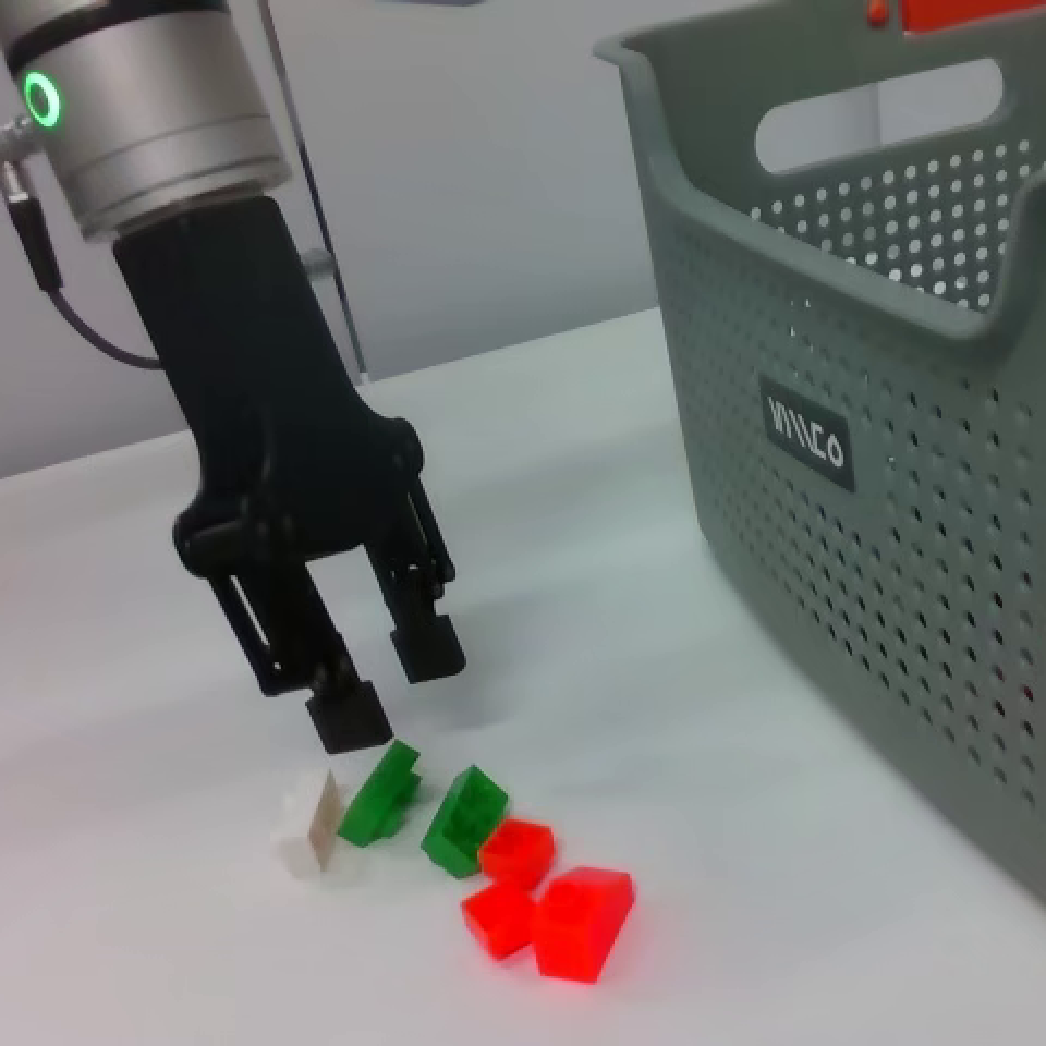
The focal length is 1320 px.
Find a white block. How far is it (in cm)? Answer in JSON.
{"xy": [308, 829], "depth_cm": 39.9}
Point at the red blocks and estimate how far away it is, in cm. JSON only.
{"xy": [550, 918], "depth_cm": 35.2}
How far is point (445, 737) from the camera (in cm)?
45.2
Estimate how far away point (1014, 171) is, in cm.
55.9
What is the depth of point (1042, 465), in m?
0.272
